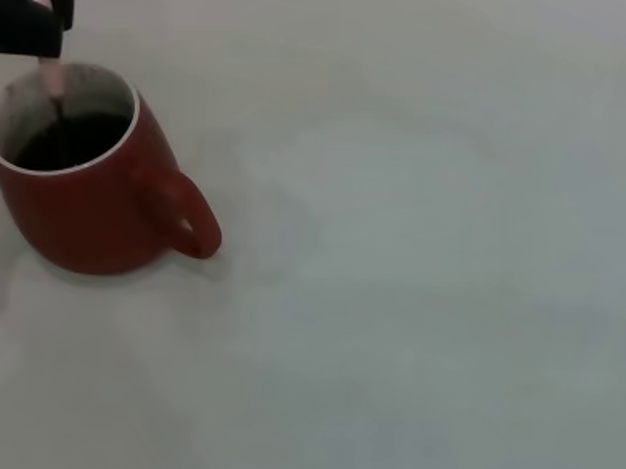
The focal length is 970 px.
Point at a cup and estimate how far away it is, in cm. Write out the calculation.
Position in the image: (95, 204)
Edge pixels: (16, 225), (162, 135)
Apparent size = sqrt((162 - 16)**2 + (225 - 135)**2) = 172 px
Physical size ~ 9.6 cm
Depth = focal length * physical size / apparent size = 970 * 9.6 / 172 = 54.1 cm
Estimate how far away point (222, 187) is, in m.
0.613
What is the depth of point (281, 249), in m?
0.590
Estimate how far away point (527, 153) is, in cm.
62.7
